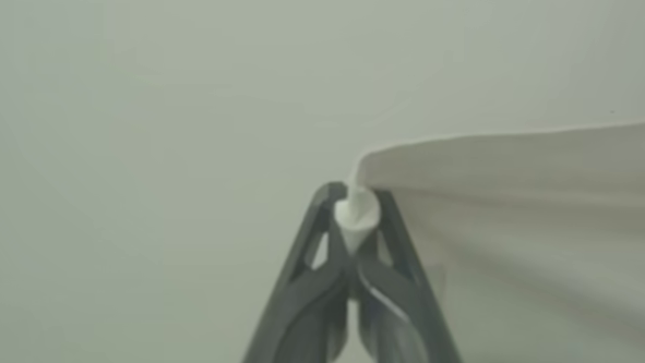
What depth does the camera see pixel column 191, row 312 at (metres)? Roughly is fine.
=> Pixel column 191, row 312 sits about 0.38 metres away.
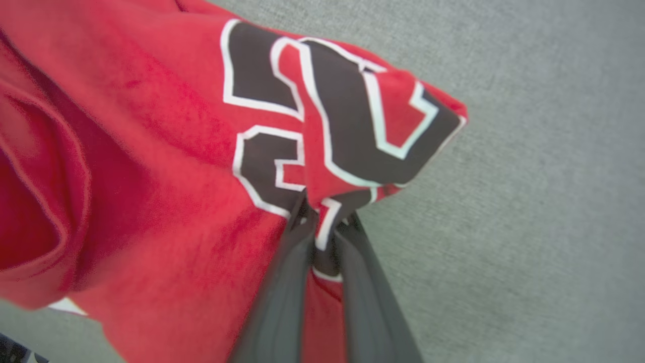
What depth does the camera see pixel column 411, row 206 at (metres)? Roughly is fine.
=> Pixel column 411, row 206 sits about 0.12 metres away.
